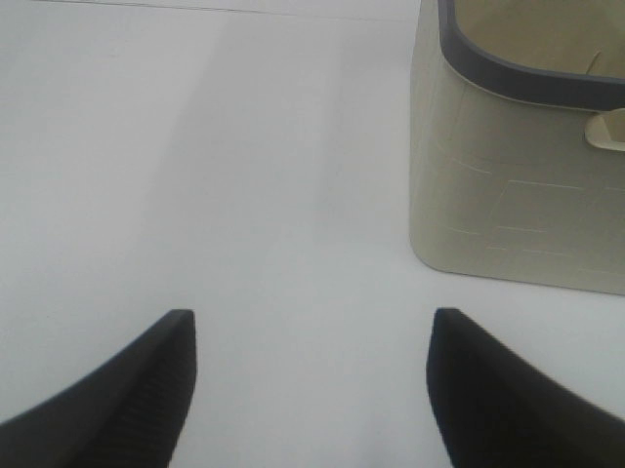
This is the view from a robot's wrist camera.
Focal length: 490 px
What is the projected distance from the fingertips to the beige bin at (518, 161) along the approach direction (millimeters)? 202 millimetres from the fingertips.
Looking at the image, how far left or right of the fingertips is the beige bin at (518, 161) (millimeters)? Looks like 135 millimetres to the right.
